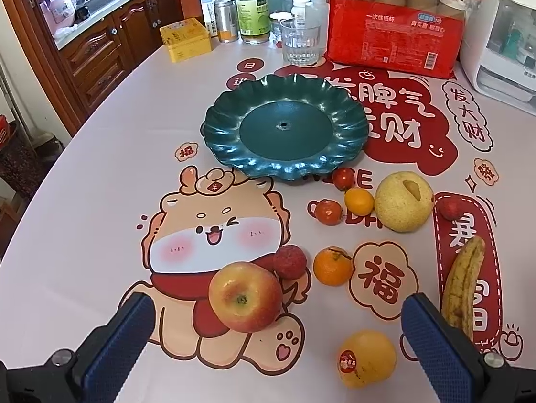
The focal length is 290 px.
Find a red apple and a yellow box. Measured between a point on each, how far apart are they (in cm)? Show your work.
Red apple: pixel (243, 293), depth ≈ 24.6 cm
Yellow box: pixel (187, 40), depth ≈ 56.4 cm
Gap in the image plane ≈ 49.0 cm
Depth gap = 56.4 - 24.6 = 31.8 cm
Total distance = √(gap in the image plane² + depth gap²) = √(49.0² + 31.8²) = 58.4 cm
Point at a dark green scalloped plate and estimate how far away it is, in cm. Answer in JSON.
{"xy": [294, 126], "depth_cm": 42.5}
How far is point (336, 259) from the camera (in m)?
0.28
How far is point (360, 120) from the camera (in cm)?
40.8
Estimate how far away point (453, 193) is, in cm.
35.5
